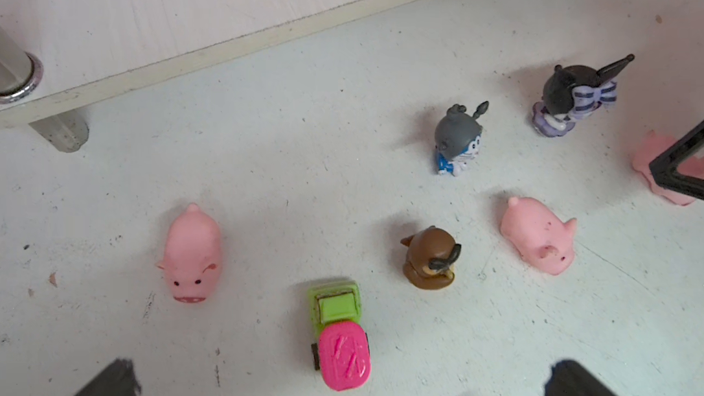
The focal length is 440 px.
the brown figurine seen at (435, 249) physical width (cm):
2.9
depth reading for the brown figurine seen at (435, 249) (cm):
23.1
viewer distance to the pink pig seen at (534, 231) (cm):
25.9
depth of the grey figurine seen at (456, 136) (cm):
26.4
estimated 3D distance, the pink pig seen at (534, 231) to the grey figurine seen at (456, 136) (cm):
6.9
